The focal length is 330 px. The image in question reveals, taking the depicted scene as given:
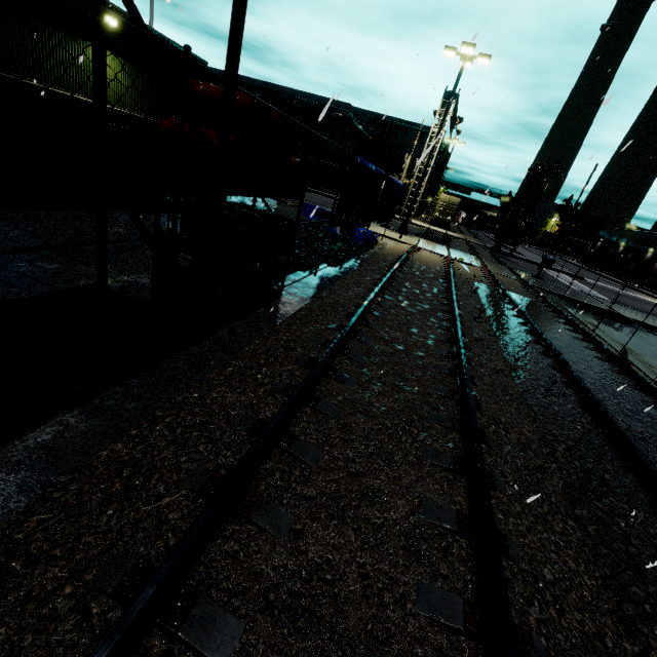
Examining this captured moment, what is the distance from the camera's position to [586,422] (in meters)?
5.43

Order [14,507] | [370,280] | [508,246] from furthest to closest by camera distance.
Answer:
[508,246], [370,280], [14,507]

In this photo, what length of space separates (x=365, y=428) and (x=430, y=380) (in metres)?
1.92

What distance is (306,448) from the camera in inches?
128

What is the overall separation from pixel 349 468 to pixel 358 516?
1.61 ft

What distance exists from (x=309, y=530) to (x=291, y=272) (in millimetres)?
6775

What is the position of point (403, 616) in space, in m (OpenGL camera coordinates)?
(0.51, -1.94, -2.21)

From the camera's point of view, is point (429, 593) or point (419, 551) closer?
point (429, 593)

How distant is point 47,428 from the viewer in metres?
2.88

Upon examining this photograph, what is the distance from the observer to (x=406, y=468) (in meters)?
3.42

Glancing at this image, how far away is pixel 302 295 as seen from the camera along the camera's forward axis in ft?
24.8

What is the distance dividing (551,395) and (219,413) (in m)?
5.81

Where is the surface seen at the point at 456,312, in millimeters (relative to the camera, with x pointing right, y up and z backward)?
(3258, 406, -8375)

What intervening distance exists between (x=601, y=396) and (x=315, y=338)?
5.98m

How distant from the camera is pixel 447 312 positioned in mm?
8922

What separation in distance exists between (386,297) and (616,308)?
19647mm

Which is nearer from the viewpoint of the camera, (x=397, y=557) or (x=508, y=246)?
(x=397, y=557)

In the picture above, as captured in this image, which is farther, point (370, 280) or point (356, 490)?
point (370, 280)

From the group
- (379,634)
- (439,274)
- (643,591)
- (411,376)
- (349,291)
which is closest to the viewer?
(379,634)

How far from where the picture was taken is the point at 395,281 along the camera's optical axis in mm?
10453

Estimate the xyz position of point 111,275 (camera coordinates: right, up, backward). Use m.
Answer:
(-3.83, 0.93, -5.80)

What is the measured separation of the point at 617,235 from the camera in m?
61.4

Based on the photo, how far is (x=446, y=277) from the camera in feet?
42.9
